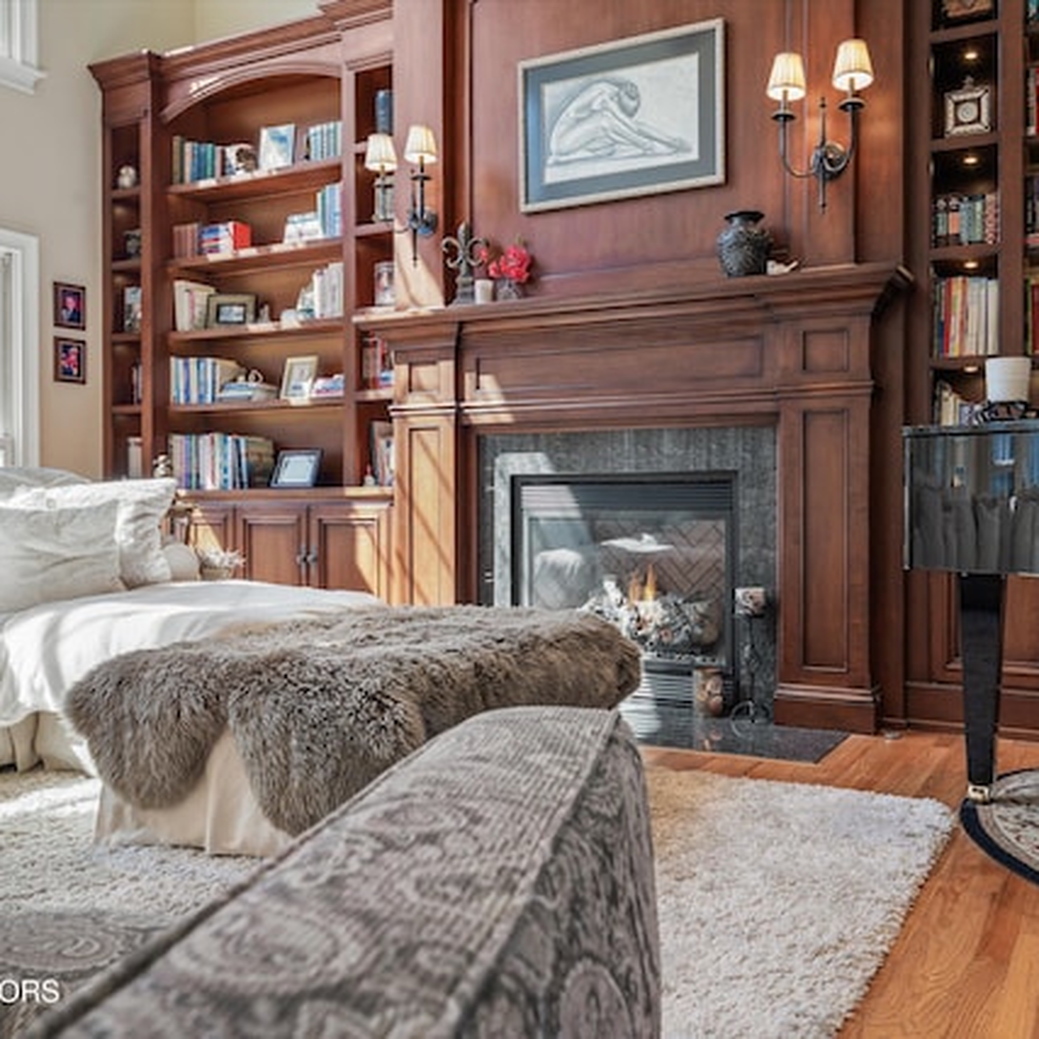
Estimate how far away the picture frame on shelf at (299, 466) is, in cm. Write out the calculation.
Edge pixels: (273, 468), (320, 468)
Actual size ~ 23.6 cm
Size in pixels = 320 - 273 = 47 px
Focal length ~ 980 px
Depth = focal length * actual size / size in pixels = 980 * 23.6 / 47 = 492.1 cm
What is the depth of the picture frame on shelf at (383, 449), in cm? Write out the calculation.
Edge pixels: (382, 420), (382, 486)
Actual size ~ 31.3 cm
Size in pixels = 486 - 420 = 66 px
Depth = focal length * actual size / size in pixels = 980 * 31.3 / 66 = 464.8 cm
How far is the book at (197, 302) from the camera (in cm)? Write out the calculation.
Edge pixels: (192, 281), (192, 330)
Actual size ~ 26.2 cm
Size in pixels = 330 - 281 = 49 px
Depth = focal length * actual size / size in pixels = 980 * 26.2 / 49 = 524.0 cm
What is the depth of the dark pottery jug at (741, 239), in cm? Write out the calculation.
Edge pixels: (744, 209), (744, 277)
Actual size ~ 25.0 cm
Size in pixels = 277 - 209 = 68 px
Depth = focal length * actual size / size in pixels = 980 * 25.0 / 68 = 360.3 cm
